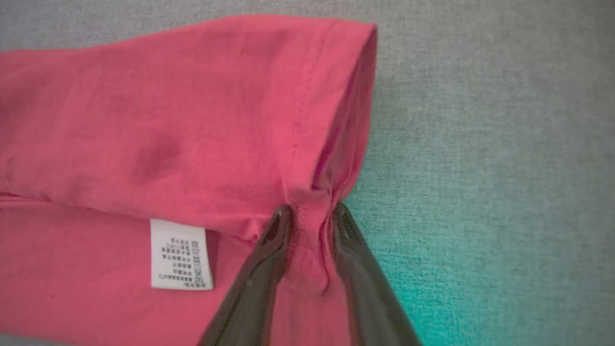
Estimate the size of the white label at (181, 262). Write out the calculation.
Physical size ≈ 2.7 cm
Opposite edges: (181, 224), (182, 290)
Apparent size = √((182 - 181)² + (290 - 224)²) = 66 px
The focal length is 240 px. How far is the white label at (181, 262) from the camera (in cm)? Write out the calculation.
Depth = focal length × physical size / apparent size = 240 × 2.7 / 66 = 9.8 cm
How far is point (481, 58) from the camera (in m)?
0.099
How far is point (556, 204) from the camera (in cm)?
8.9
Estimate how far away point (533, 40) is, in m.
0.098
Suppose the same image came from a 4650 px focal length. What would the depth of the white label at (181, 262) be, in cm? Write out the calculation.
Depth = focal length × physical size / apparent size = 4650 × 2.7 / 66 = 190.2 cm
